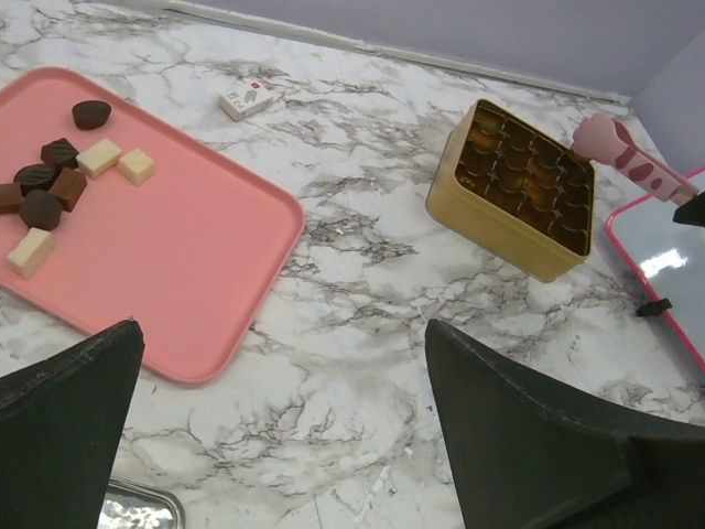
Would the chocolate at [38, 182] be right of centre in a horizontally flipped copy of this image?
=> Yes
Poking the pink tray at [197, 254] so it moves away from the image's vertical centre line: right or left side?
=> Right
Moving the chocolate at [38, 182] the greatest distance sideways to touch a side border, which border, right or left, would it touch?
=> Right
